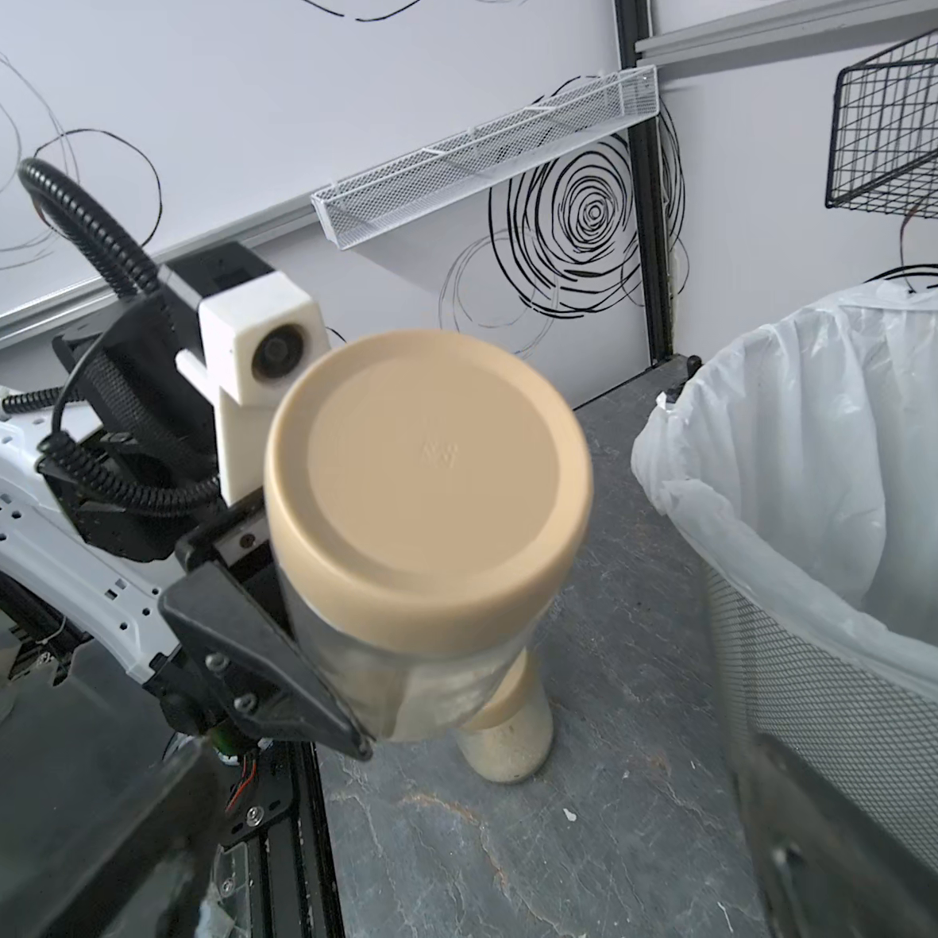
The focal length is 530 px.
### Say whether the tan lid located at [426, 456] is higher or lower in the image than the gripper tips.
Higher.

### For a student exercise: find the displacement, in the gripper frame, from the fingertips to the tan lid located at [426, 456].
Left by 1.4 centimetres, then up by 3.2 centimetres, then forward by 5.0 centimetres.

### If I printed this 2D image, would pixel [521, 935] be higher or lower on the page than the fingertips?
Lower.

